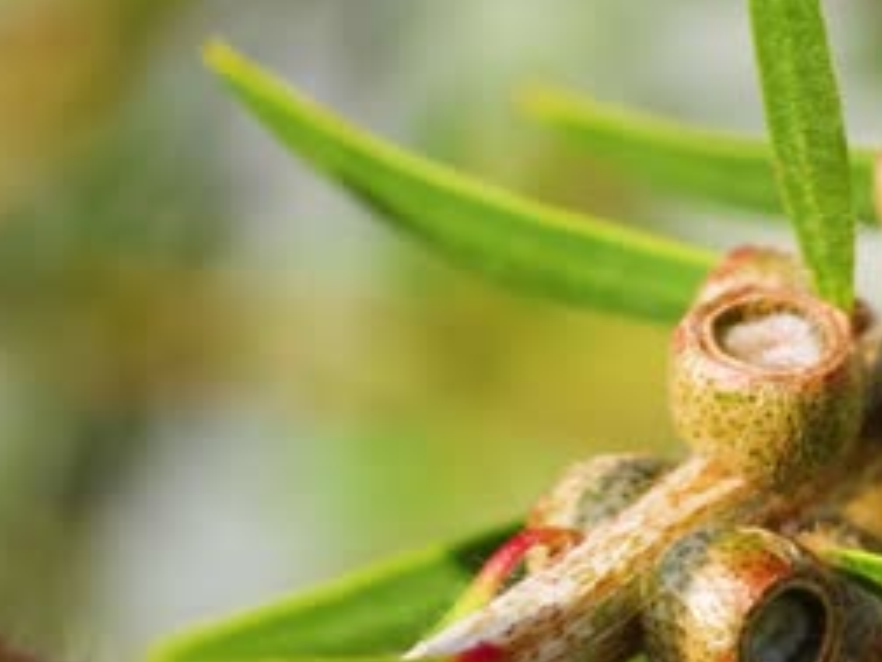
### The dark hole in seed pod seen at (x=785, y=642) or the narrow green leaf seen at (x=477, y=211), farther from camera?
the narrow green leaf

